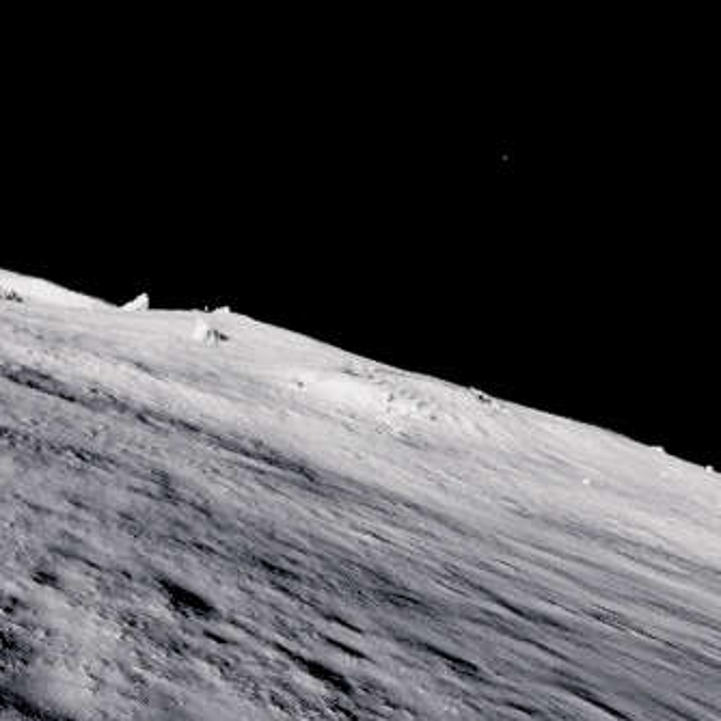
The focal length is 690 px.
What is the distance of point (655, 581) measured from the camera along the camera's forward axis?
28.7 m

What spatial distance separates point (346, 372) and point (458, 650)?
51.1 metres

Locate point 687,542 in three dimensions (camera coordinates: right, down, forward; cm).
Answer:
(1885, 1105, 4247)

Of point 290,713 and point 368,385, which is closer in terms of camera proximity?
point 290,713

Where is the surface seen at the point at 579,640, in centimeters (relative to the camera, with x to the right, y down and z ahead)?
(442, 576, 1410)

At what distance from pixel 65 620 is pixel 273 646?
2.58m

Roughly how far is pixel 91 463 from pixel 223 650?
9.69 m

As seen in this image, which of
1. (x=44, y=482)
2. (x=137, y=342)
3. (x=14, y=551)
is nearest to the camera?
(x=14, y=551)

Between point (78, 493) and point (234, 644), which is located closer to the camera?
point (234, 644)

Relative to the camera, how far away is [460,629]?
11.9 m

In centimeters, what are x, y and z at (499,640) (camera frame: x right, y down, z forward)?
(244, 497, 1198)

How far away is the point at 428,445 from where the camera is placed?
49002 millimetres

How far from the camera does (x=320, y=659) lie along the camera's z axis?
811cm

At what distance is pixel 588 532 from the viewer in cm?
3692

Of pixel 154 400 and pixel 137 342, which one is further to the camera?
pixel 137 342

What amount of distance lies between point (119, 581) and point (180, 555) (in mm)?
2163

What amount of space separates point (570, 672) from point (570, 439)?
57.1 metres

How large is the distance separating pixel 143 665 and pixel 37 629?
1.16m

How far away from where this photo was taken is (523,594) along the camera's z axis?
16952mm

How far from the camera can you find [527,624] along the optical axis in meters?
13.9

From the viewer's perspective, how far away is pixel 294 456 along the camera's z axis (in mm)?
31973

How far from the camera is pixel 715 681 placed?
1446cm

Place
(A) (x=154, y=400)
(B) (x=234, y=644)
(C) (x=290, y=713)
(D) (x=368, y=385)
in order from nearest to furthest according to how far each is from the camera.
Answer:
(C) (x=290, y=713), (B) (x=234, y=644), (A) (x=154, y=400), (D) (x=368, y=385)
